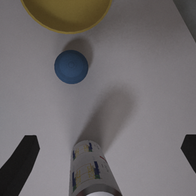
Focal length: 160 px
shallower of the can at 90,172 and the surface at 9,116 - The can at 90,172
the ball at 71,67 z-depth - 21.0 cm
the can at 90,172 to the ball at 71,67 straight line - 12.9 cm
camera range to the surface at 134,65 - 27.5 cm
